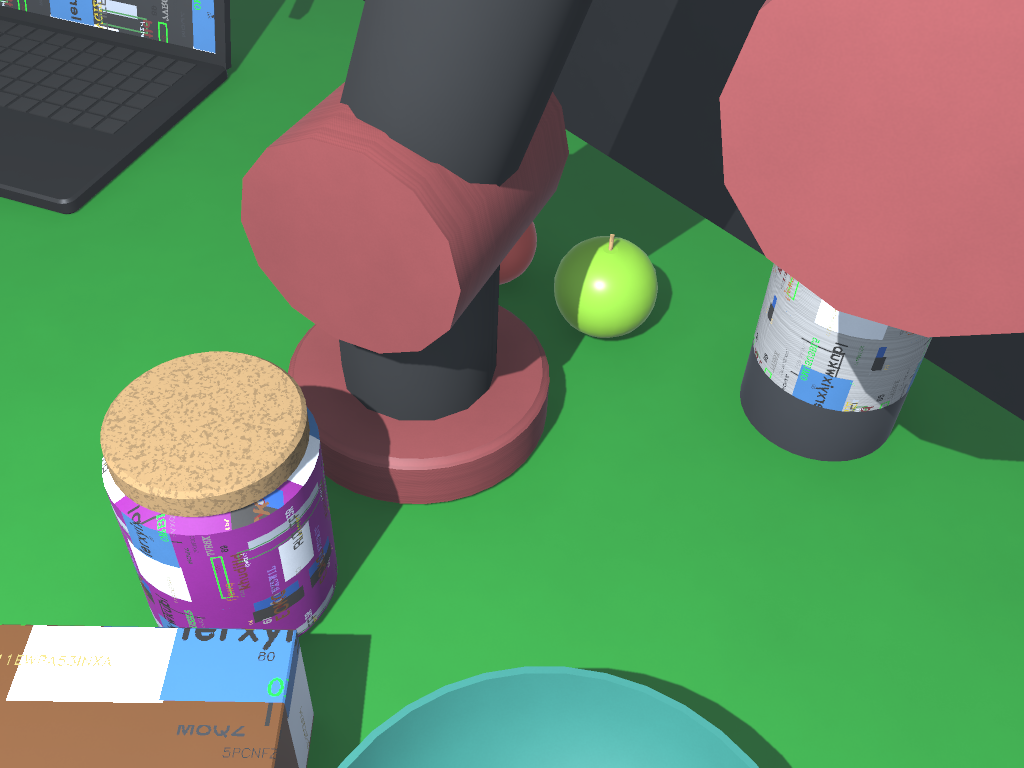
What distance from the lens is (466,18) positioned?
1.219ft

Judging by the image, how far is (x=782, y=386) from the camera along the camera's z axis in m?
0.559

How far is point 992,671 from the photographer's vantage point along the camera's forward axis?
489 mm

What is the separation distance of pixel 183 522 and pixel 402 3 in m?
0.213

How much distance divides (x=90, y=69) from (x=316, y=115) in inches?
18.79

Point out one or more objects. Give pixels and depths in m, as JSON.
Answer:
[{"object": "jar", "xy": [221, 494], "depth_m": 0.399}]

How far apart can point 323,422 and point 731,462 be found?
22.2 cm

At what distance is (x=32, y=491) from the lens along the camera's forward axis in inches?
21.39

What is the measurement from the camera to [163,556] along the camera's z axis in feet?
1.380

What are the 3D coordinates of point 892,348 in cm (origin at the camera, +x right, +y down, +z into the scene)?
(18.9, -1.8, 51.9)

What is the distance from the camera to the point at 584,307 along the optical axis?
609 mm

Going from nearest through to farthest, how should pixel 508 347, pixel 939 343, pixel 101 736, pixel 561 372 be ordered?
pixel 101 736 → pixel 508 347 → pixel 561 372 → pixel 939 343

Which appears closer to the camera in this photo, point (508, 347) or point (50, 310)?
point (508, 347)

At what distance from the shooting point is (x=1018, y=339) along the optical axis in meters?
0.642

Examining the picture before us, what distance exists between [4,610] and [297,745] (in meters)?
0.174

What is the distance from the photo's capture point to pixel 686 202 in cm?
81.6

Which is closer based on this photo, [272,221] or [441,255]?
[441,255]

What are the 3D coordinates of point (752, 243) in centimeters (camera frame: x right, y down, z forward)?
(17.9, -10.5, 78.0)
